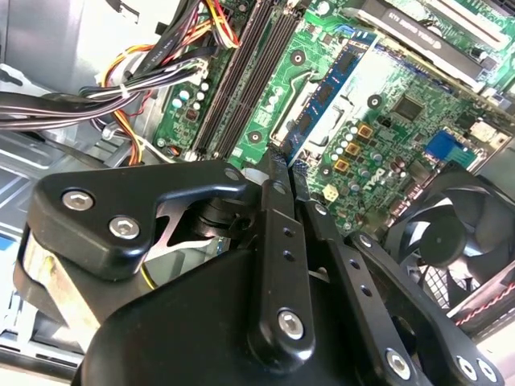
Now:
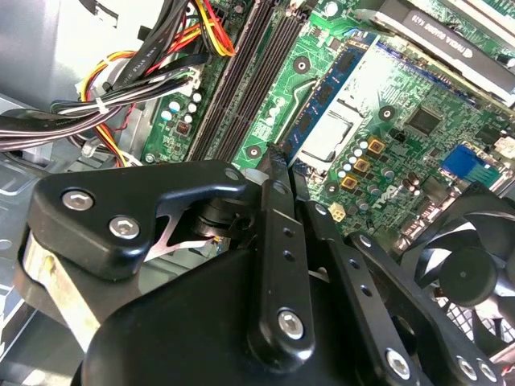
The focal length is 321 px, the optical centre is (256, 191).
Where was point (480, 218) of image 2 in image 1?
[456, 193]
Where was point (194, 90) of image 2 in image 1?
[202, 80]
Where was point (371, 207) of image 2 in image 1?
[362, 188]
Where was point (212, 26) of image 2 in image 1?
[220, 22]
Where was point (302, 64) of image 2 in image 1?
[299, 57]
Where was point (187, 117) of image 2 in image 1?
[195, 104]
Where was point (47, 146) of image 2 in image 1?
[72, 129]
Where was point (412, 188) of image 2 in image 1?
[398, 170]
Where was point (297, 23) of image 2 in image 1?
[293, 20]
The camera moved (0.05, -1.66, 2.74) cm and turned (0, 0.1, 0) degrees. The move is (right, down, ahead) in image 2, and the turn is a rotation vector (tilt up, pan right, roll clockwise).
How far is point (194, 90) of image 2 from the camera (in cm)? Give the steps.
Same point in image 1: (202, 80)
Lens distortion: small
With the camera's turn undone = (202, 80) rotated by (0, -0.1, 0) degrees = (201, 80)
Parallax in y = 80 − 90 = -10 px
Pixels from centre = 80 − 191 = -111 px
Depth = (focal length × move down − pixels from centre × move ahead) ÷ parallax = (321 × (-1.66) − (-111) × 2.74) ÷ (-10) = (-532.86 − (-304.14)) ÷ (-10) = -228.72 ÷ (-10) = 22.9 cm
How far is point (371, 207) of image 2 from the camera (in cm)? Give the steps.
Same point in image 1: (362, 188)
Lens distortion: small
With the camera's turn undone = (362, 188) rotated by (0, -0.1, 0) degrees = (361, 188)
Parallax in y = 188 − 207 = -19 px
Pixels from centre = 188 − 191 = -3 px
Depth = (focal length × move down − pixels from centre × move ahead) ÷ parallax = (321 × (-1.66) − (-3) × 2.74) ÷ (-19) = (-532.86 − (-8.22)) ÷ (-19) = -524.64 ÷ (-19) = 27.6 cm
